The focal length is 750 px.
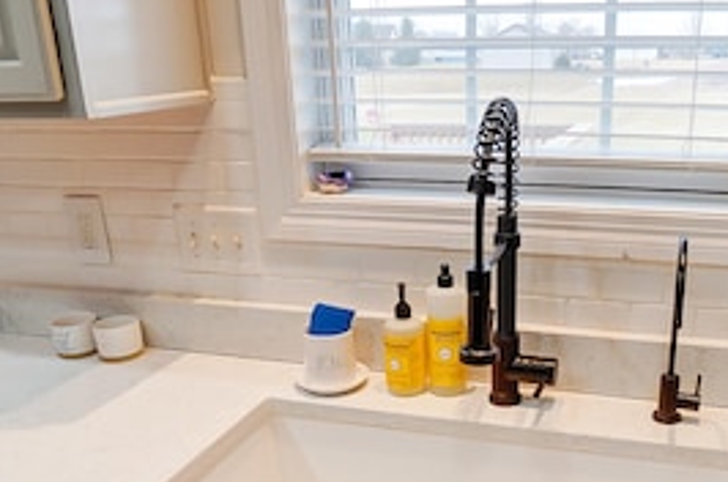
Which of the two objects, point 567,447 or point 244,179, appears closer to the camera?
point 567,447

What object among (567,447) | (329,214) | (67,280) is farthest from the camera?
(67,280)

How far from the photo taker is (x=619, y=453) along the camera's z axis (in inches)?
43.4

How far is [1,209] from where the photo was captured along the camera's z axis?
66.8 inches

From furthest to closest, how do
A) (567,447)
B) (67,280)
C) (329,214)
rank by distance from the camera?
1. (67,280)
2. (329,214)
3. (567,447)

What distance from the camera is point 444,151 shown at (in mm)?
1373

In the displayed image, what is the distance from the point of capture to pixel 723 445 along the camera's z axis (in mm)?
1046

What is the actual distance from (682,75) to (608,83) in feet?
0.39

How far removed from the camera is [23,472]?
44.1 inches

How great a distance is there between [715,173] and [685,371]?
33 centimetres

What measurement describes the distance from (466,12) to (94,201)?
798 millimetres

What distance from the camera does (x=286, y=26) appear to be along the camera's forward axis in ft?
4.47

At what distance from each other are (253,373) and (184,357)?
0.17 m

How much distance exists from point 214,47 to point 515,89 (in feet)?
1.72

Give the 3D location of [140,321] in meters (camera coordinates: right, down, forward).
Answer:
(-0.43, 0.17, 1.59)

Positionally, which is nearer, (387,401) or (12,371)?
(387,401)

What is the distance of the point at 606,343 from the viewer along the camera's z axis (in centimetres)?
122

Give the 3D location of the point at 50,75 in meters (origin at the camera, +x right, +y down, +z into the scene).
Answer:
(-0.41, -0.21, 1.16)

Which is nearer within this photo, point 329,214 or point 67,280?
point 329,214

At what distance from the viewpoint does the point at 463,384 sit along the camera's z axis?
127 centimetres

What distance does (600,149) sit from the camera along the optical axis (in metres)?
1.28

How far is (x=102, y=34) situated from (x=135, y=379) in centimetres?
59

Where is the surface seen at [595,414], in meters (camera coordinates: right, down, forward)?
(0.38, 0.29, 1.17)
